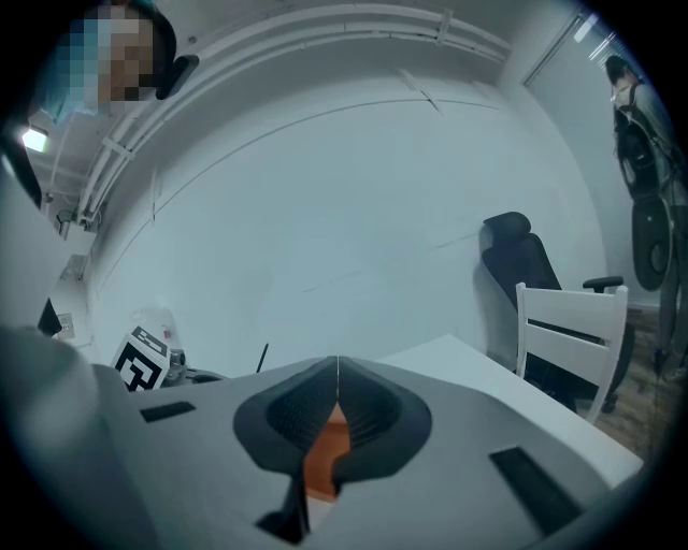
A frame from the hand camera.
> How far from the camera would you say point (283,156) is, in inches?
32.3 in
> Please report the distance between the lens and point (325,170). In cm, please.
80.1 cm
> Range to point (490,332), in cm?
72.3 cm
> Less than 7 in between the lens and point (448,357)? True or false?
false
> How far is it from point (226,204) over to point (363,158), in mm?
870 mm
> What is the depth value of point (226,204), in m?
0.838 m
